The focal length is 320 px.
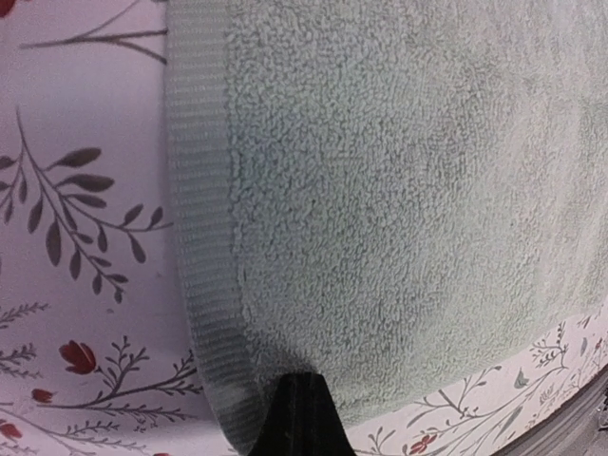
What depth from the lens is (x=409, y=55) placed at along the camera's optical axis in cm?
8.4

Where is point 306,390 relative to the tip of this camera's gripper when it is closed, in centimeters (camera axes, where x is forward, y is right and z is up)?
(-1.2, 0.1, 0.5)

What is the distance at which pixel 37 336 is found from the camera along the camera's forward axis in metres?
0.07

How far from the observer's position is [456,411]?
132 mm

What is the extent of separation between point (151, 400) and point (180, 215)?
5.9 cm

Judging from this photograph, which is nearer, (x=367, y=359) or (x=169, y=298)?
(x=169, y=298)

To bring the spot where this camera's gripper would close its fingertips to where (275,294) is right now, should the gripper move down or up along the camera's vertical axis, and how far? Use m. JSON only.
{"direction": "up", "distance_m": 0.032}

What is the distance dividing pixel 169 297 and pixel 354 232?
0.05 metres

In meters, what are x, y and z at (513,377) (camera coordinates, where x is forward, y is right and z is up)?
(0.145, 0.123, -0.089)

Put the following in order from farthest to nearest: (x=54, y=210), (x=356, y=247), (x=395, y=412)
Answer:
1. (x=395, y=412)
2. (x=356, y=247)
3. (x=54, y=210)

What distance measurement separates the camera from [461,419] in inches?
5.39

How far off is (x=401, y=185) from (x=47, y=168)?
0.10 meters

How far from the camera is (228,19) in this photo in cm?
6.6

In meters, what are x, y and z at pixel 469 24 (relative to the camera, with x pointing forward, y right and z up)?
(0.087, 0.059, 0.069)

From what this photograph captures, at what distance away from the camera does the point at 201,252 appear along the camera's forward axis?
0.254ft

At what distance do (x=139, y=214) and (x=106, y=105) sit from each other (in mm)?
27

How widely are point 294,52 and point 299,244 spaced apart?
5.0 centimetres

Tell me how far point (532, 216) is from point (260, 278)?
11.6 centimetres

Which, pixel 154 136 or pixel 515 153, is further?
pixel 515 153

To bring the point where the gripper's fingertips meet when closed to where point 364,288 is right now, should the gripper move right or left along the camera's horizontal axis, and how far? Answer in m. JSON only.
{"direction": "right", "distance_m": 0.019}

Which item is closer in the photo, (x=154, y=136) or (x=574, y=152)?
(x=154, y=136)

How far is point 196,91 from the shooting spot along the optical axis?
68 mm

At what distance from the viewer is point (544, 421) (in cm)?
21.2

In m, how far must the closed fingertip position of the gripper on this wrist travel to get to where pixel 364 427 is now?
0.04

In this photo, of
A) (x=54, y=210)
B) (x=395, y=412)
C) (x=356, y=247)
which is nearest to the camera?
(x=54, y=210)

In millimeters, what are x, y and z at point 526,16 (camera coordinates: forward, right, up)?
(94, 95, 87)

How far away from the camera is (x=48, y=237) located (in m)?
0.06
